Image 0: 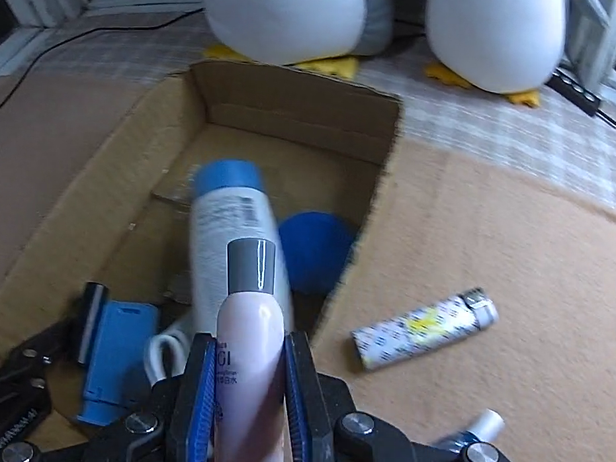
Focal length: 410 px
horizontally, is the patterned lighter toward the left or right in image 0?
right
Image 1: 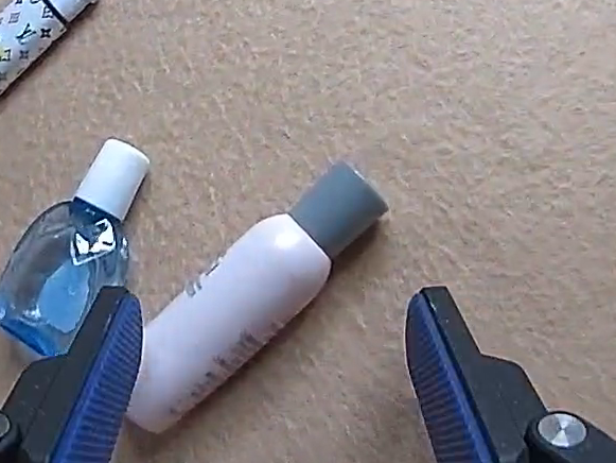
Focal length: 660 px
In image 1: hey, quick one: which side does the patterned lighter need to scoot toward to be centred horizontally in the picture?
right
